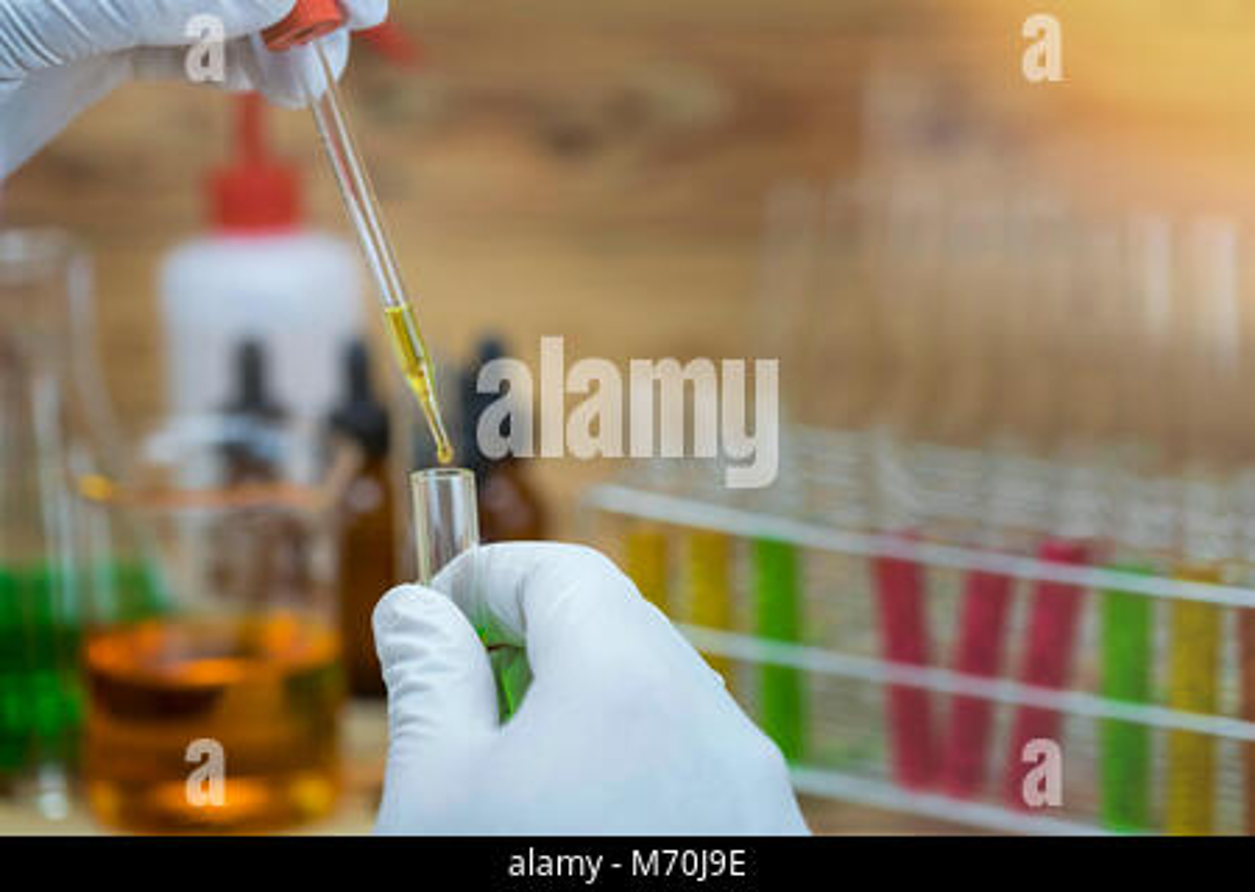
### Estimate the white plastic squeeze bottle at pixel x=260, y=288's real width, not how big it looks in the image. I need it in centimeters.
7.6 centimeters

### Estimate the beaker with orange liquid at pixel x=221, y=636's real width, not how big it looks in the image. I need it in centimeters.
7.5 centimeters

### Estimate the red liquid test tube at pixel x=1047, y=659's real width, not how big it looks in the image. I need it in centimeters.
1.3 centimeters

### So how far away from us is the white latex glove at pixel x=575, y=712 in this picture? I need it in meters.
0.605 meters

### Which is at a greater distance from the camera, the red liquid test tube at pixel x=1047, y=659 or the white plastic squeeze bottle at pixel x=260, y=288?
the white plastic squeeze bottle

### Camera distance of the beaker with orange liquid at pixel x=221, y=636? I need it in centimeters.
83.6 centimeters

